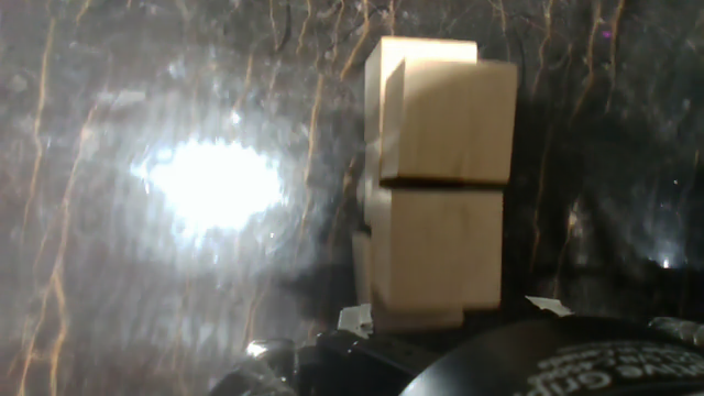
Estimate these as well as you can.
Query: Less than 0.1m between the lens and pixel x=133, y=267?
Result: no
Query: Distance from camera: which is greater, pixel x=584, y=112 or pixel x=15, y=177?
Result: pixel x=584, y=112
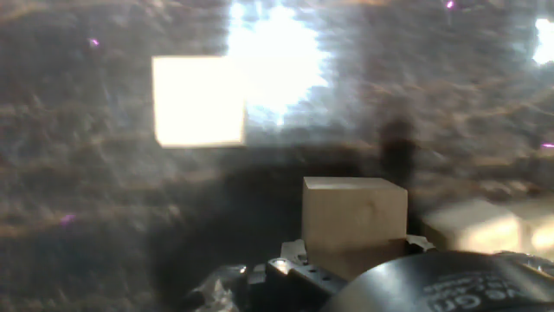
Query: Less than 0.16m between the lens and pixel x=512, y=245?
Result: no
